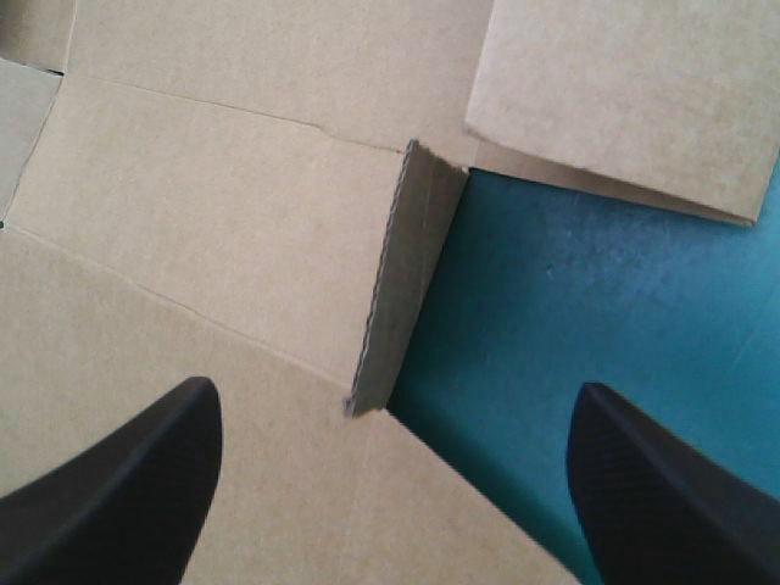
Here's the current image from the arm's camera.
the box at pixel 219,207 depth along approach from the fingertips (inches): 7.6
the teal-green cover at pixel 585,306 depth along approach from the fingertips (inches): 3.9
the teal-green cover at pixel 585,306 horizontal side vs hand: right
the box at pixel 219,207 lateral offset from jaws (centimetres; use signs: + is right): -8.8
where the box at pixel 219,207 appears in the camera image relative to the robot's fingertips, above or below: above
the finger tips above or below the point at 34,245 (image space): below
